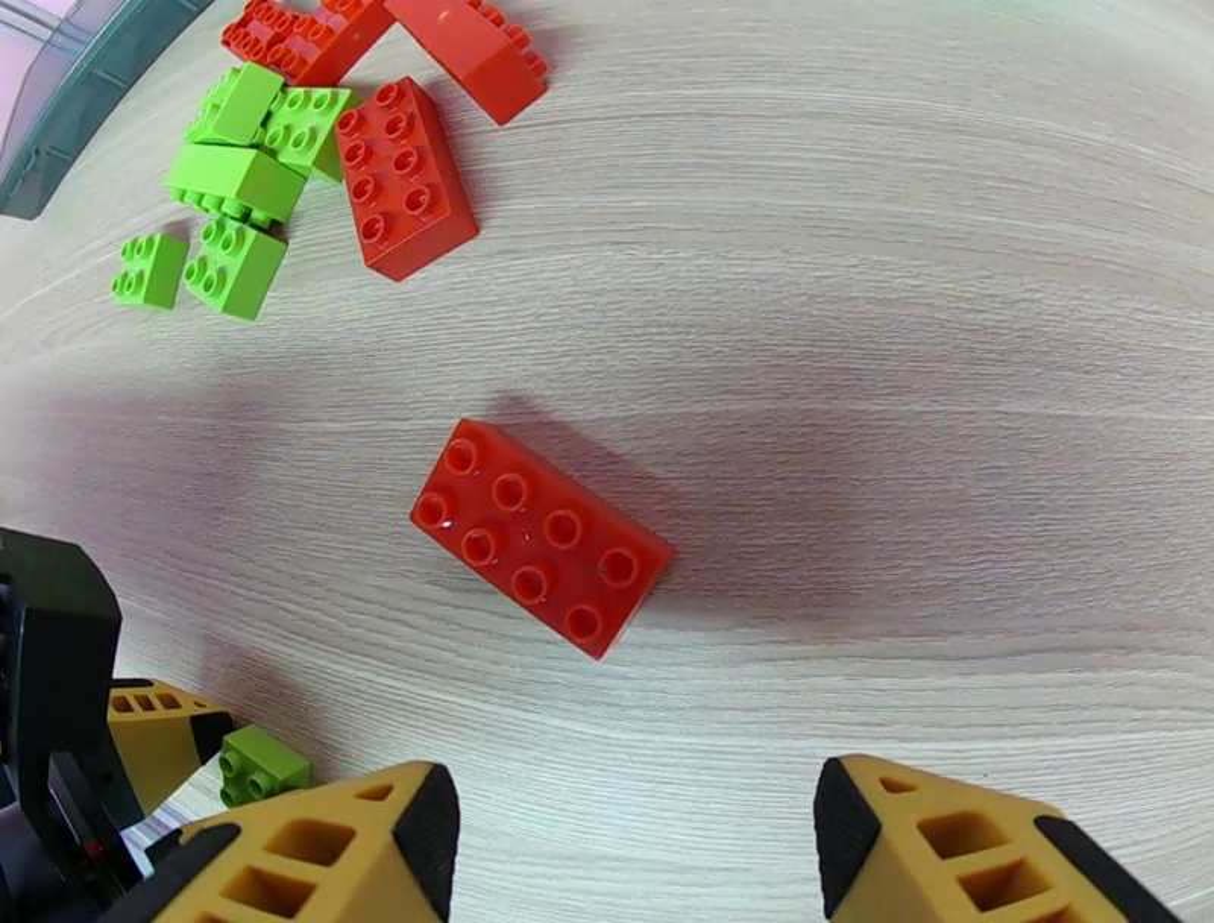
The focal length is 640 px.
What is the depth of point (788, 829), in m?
0.157
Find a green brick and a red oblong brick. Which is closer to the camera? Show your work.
Green brick: pixel (260, 762), depth ~ 17.8 cm
Red oblong brick: pixel (539, 535), depth ~ 15.4 cm
Compare the depths: 15.4 < 17.8
Answer: red oblong brick
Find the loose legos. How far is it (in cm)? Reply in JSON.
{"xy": [305, 152], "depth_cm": 17.7}
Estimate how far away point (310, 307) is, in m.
0.195
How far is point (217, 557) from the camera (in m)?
0.204
